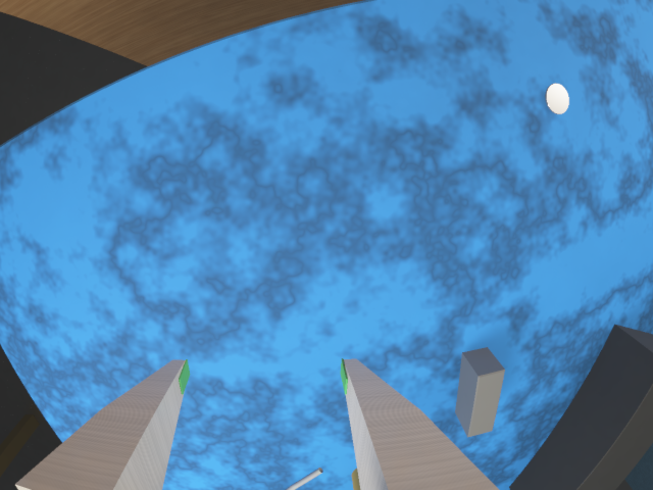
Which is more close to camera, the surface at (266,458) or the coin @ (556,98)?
coin @ (556,98)
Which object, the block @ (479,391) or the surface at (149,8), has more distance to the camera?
surface at (149,8)
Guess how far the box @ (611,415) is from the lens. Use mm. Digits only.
241
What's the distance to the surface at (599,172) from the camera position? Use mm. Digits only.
232
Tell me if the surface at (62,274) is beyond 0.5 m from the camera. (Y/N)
N
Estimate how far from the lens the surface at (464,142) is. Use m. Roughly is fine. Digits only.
0.22
